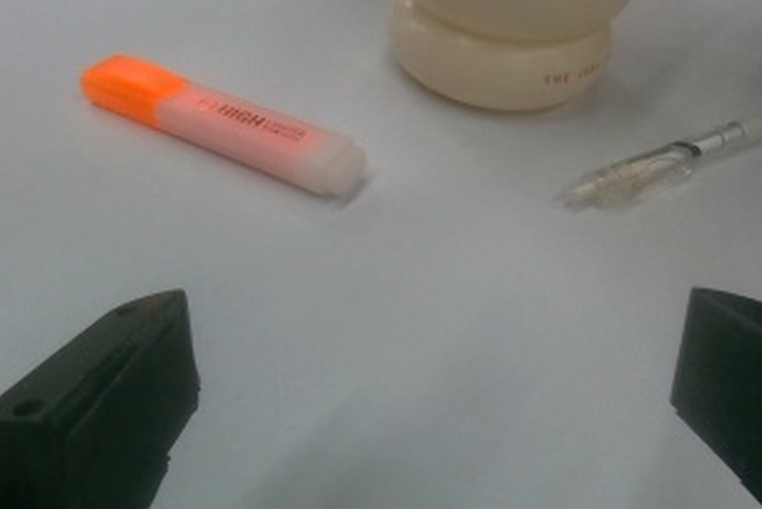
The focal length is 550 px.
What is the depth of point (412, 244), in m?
0.19
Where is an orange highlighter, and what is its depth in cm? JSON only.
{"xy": [229, 126], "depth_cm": 20.0}
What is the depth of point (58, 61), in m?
0.24
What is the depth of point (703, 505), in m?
0.14
